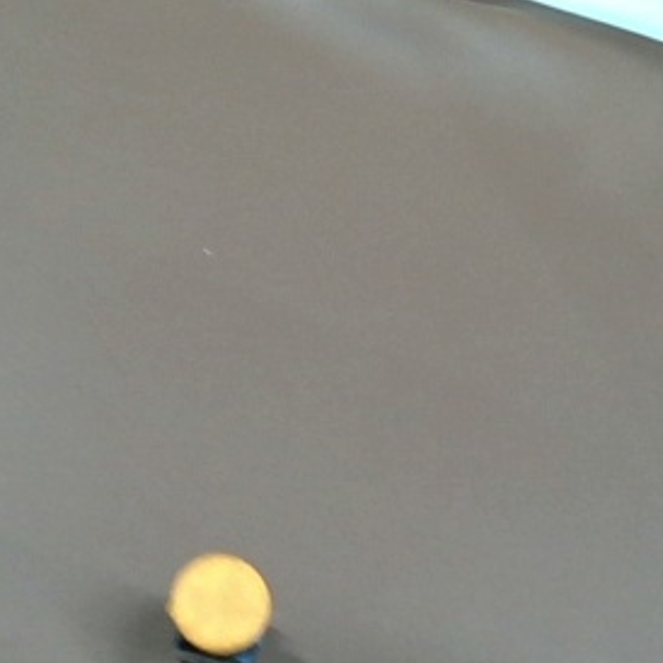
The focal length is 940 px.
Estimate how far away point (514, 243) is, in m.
0.553
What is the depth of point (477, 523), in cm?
47.5
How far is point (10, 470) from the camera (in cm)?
46.4
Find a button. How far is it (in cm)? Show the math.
Location: (218, 613)
Opposite edges: (183, 566), (258, 642)
Apparent size = sqrt((258 - 183)^2 + (642 - 566)^2) = 107 px
Physical size ≈ 4.2 cm
Distance from the camera = focal length * physical size / apparent size = 940 * 4.2 / 107 = 36.9 cm
